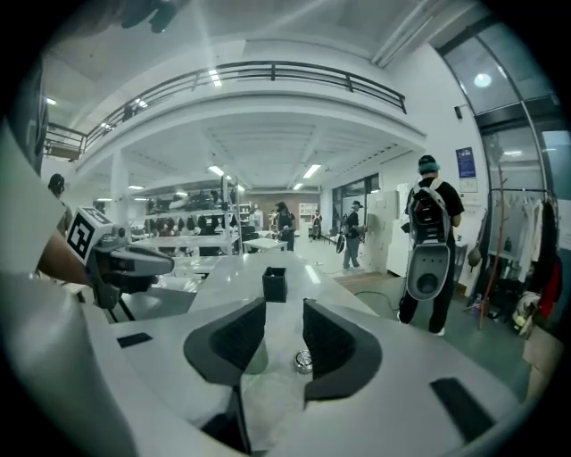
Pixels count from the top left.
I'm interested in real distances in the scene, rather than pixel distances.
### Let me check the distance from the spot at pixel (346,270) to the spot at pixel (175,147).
4.73 m

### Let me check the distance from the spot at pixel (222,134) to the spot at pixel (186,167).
2.12 m

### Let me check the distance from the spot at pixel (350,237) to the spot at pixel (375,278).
1.07 m

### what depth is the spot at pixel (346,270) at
2.99 m

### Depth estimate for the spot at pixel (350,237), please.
2.99 m

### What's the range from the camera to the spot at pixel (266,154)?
3.14 m

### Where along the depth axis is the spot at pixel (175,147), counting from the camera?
2.10 m

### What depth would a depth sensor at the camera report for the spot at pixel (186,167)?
3.24 m

